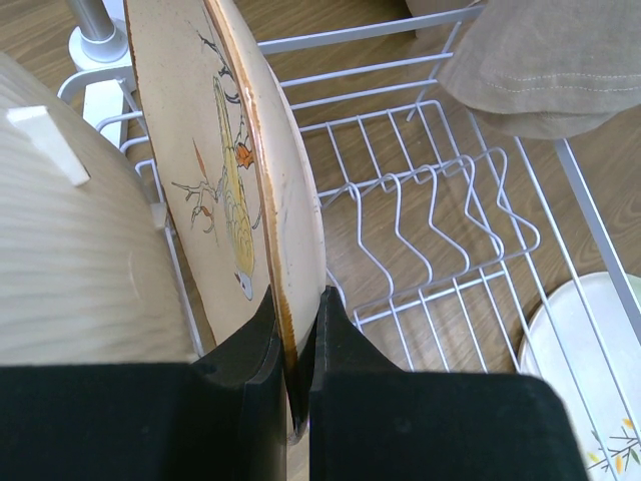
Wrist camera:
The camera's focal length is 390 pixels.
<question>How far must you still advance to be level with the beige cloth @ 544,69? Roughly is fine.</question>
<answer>around 10 cm</answer>
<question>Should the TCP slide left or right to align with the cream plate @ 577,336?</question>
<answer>right</answer>
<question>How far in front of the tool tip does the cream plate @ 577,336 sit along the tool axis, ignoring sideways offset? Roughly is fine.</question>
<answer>around 8 cm</answer>
